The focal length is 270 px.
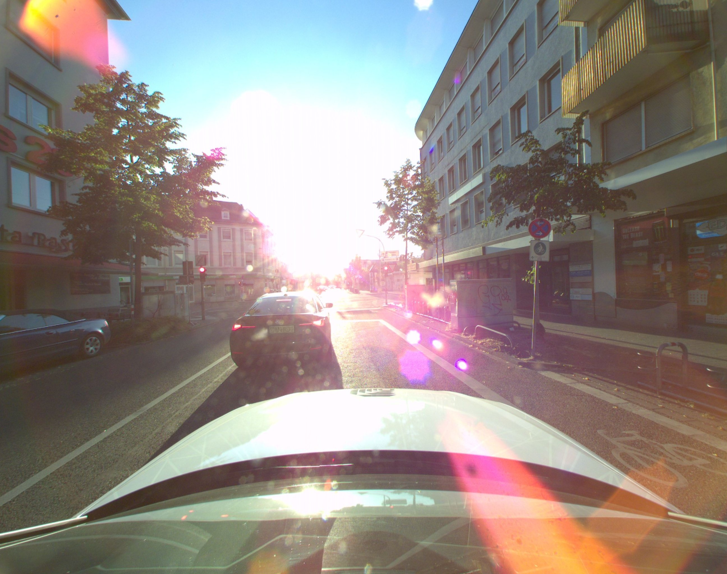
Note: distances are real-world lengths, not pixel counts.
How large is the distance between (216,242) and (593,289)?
1638 inches

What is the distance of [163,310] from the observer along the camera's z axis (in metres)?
12.1

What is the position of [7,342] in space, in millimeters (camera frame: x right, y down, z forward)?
(-6986, 1097, 5257)

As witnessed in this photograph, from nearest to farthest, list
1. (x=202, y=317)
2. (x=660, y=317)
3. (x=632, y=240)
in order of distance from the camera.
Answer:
(x=660, y=317)
(x=632, y=240)
(x=202, y=317)

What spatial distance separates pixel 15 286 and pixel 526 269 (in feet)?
67.6

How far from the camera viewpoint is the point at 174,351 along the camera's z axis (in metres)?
7.23

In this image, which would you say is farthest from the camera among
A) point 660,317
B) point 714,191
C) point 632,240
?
point 632,240

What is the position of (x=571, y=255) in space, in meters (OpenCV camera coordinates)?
(7.60, -1.11, 10.20)

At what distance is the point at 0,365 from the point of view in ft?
16.8

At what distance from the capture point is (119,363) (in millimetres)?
6292

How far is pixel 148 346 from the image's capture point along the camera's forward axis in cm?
847

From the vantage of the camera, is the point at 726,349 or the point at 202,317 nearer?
the point at 726,349

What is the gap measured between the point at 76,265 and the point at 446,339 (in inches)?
544

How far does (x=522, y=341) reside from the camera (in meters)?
6.44

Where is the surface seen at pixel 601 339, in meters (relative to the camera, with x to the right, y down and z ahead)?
(5.75, 1.31, 6.73)

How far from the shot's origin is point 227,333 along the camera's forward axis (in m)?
9.99

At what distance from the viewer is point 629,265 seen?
8242mm

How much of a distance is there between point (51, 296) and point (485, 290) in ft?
53.5

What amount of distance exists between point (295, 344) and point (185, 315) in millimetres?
10846

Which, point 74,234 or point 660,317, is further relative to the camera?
point 74,234

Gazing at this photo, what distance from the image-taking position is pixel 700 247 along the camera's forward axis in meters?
6.75

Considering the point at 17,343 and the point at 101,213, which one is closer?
the point at 17,343

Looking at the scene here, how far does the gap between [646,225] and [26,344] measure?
1537 cm
